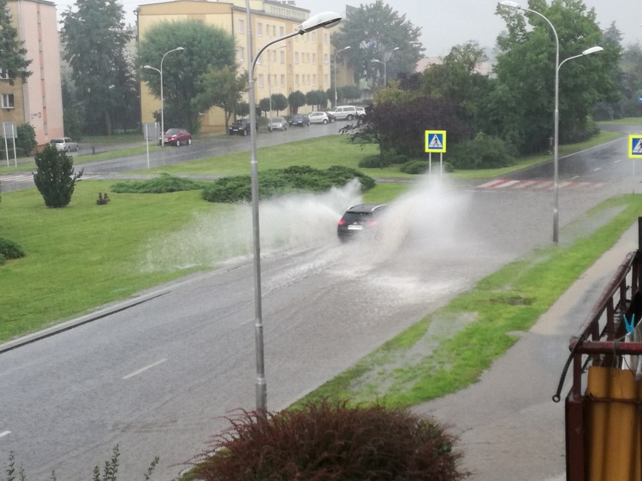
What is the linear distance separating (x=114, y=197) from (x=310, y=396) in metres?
29.9

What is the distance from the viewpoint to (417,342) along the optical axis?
17.3 meters

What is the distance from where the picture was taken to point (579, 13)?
54.7m

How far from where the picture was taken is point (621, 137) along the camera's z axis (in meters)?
72.4

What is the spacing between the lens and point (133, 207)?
38.3 metres

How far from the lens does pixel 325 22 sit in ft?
41.0

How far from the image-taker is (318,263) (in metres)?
25.8

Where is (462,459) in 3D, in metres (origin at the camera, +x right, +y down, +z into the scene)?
(1.79, 2.78, 11.03)

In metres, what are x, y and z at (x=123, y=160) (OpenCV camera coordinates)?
(-13.89, -5.63, 61.28)

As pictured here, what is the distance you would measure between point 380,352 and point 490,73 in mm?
48823

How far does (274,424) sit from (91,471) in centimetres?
465

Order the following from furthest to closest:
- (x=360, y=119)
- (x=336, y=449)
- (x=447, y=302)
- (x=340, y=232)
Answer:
(x=360, y=119)
(x=340, y=232)
(x=447, y=302)
(x=336, y=449)

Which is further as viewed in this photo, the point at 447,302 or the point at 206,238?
the point at 206,238

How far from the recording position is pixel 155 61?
7769 centimetres

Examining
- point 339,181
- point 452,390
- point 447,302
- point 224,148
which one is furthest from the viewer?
point 224,148

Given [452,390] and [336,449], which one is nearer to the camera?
[336,449]

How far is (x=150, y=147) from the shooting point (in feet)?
232

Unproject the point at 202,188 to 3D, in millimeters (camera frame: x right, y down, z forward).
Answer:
(-5912, -2590, 43312)

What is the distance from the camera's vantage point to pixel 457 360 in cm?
1599

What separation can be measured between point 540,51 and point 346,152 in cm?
1567

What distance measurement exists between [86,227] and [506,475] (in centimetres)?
2544

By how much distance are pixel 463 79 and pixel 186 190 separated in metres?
25.1

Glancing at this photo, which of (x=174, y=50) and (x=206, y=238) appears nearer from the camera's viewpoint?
(x=206, y=238)
